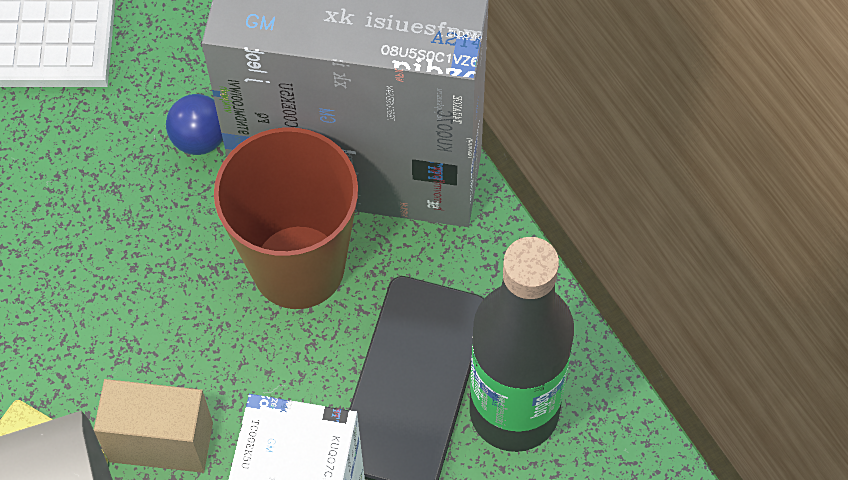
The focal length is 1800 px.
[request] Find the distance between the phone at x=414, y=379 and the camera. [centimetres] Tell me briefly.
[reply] Somewhere near 119.2 cm.
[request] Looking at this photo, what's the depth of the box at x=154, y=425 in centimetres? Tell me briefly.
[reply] Looks like 112.2 cm.
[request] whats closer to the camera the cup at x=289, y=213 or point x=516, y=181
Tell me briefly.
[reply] The cup at x=289, y=213 is nearer.
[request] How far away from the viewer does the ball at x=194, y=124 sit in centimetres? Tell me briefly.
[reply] I'd estimate 124.0 cm.
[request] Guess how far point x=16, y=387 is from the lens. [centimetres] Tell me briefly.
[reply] 120.0 cm from the camera.
